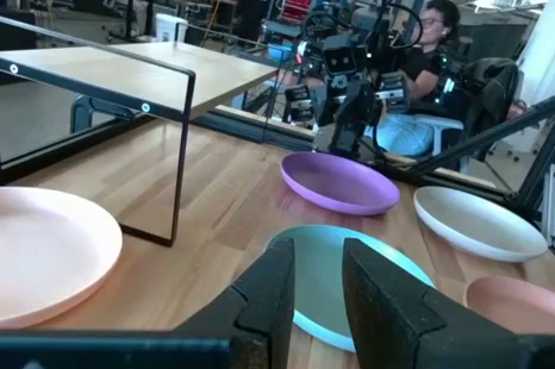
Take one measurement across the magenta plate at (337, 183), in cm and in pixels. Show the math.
Physical span ~ 19.0 cm
Opposite edges: (281, 167), (397, 202)
Apparent span = sqrt((397 - 281)**2 + (202 - 167)**2) = 121 px
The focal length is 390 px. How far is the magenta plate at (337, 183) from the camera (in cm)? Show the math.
Depth = focal length * physical span / apparent span = 390 * 19.0 / 121 = 61.2 cm
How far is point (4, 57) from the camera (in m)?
0.345
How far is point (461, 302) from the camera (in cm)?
43.0
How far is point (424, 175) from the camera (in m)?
0.765
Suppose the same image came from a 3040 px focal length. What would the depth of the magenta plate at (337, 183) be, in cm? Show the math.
Depth = focal length * physical span / apparent span = 3040 * 19.0 / 121 = 477.4 cm
